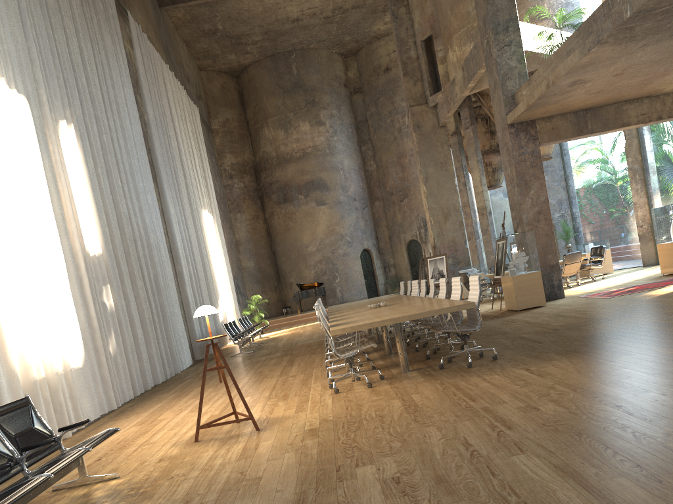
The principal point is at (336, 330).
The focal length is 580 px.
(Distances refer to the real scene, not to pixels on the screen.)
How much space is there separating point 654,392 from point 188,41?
75.1 ft

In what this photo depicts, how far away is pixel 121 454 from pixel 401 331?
3.47m

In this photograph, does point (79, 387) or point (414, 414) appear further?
point (79, 387)

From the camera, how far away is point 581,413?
4.08 meters

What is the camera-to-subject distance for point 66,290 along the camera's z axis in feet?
25.1

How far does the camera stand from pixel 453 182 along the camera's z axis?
19.2m

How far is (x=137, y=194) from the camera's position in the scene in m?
11.6

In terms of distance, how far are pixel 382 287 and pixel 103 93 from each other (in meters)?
17.7

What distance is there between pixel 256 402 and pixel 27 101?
4.98 meters

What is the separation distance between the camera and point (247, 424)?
5925mm

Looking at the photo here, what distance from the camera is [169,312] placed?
40.6ft

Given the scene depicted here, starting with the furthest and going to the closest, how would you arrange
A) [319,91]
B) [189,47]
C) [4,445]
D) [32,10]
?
[319,91]
[189,47]
[32,10]
[4,445]

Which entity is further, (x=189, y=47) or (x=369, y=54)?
(x=369, y=54)

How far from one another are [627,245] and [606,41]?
1101 inches

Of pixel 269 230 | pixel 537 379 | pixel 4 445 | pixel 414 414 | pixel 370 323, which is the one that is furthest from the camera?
pixel 269 230

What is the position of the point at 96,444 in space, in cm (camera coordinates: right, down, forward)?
(-180, 86, 433)

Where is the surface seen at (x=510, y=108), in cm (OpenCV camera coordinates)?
(367, -468, 1218)

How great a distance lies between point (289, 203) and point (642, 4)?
19705 mm

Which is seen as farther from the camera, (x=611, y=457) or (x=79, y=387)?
(x=79, y=387)

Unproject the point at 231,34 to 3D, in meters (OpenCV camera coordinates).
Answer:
(-4.07, -11.49, 22.43)

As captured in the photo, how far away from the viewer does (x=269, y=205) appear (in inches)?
1048

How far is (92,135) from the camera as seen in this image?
9845mm

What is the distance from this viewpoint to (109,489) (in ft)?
14.9
